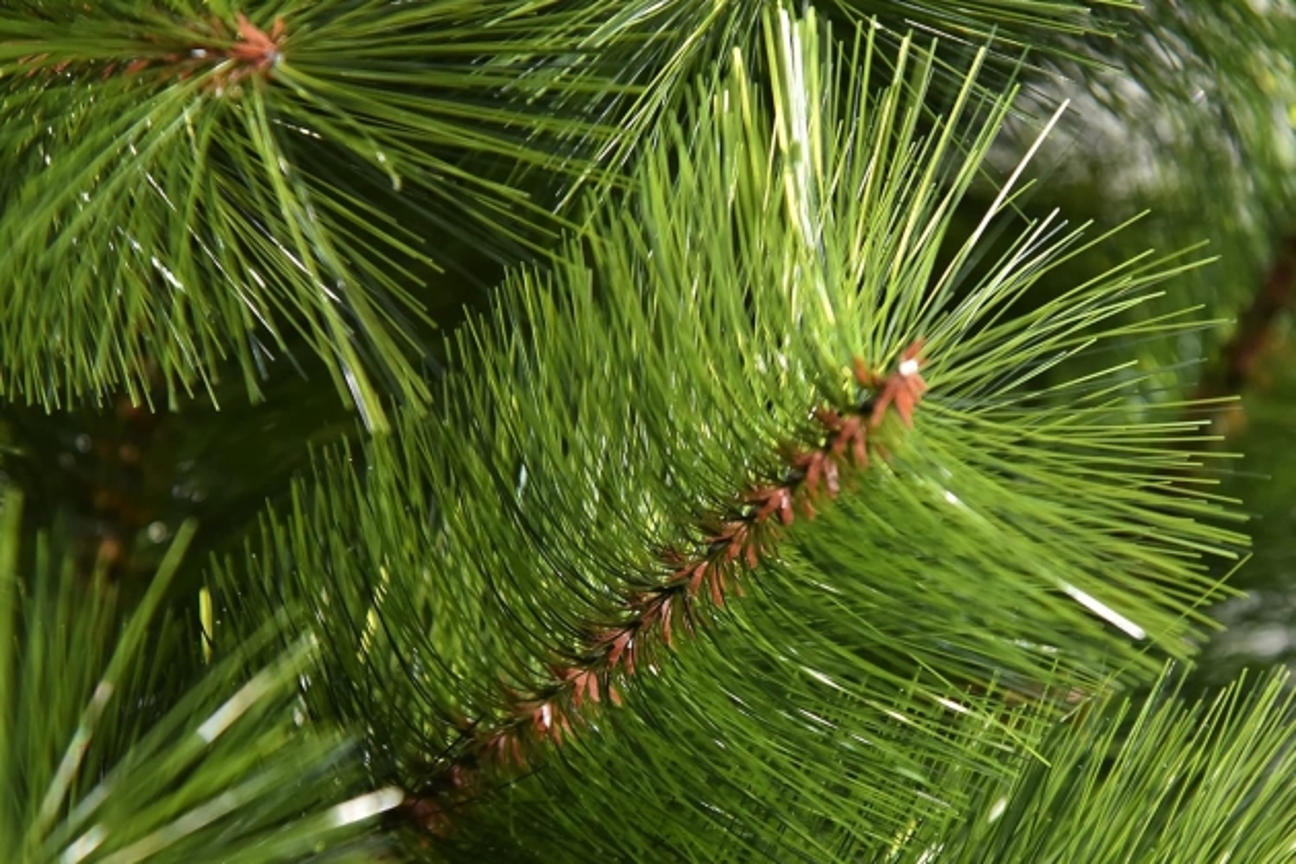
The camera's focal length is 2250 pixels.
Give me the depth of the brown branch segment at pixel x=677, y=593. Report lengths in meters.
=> 0.531
